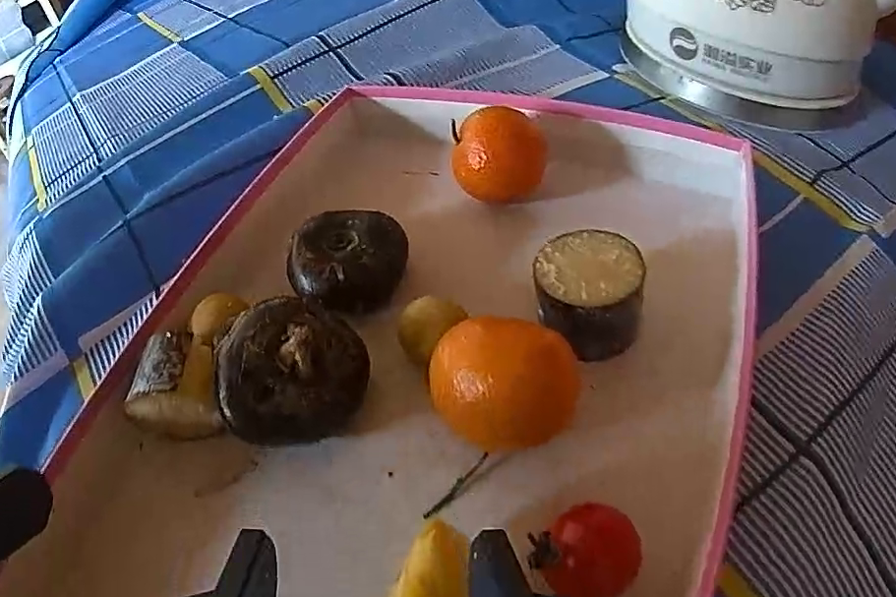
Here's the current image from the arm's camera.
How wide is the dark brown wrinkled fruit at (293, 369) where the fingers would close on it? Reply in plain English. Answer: Side to side, the width of the dark brown wrinkled fruit at (293, 369) is about 4.6 cm.
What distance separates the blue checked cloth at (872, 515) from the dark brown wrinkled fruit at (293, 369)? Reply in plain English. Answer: Taking depth into account, the blue checked cloth at (872, 515) and the dark brown wrinkled fruit at (293, 369) are 18.7 cm apart.
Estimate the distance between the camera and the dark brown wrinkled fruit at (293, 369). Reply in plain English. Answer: The estimated depth of the dark brown wrinkled fruit at (293, 369) from the camera is 17.3 cm.
